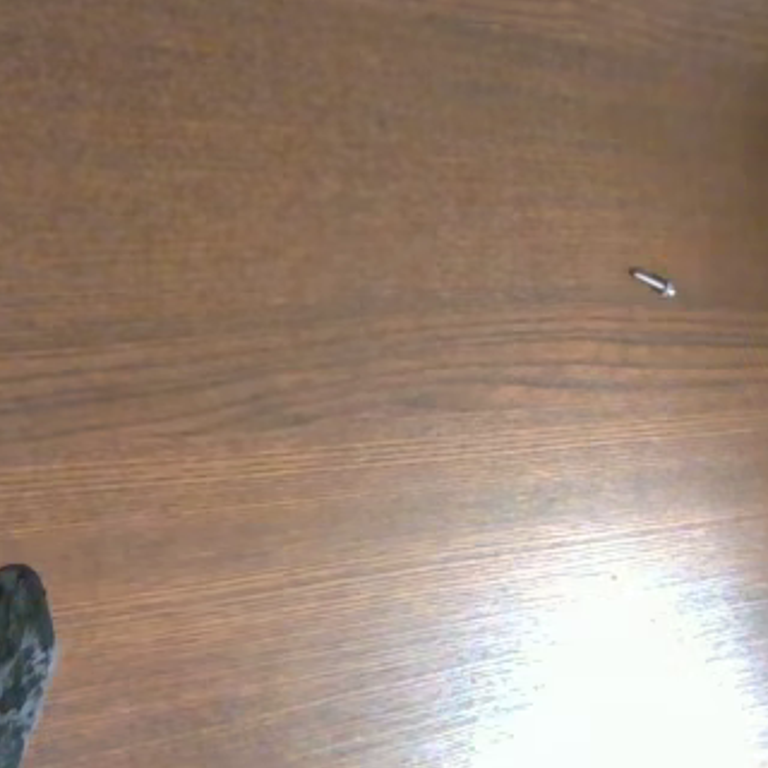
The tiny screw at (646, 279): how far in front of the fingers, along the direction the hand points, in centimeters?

28.0

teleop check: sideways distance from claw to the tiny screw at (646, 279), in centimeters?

right 10.0

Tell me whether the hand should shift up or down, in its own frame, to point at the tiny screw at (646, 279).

down

